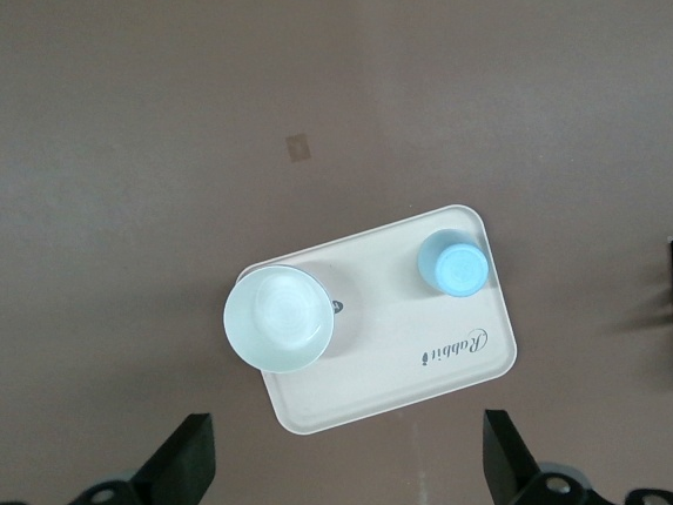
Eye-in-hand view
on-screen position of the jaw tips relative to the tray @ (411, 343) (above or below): Below
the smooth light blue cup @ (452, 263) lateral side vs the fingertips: Right
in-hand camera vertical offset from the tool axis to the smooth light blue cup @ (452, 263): 0.8 inches up
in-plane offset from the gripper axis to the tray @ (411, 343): 1.9 inches to the right; 3.5 inches down
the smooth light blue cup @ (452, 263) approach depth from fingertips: 11.9 inches
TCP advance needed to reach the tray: 15.2 inches
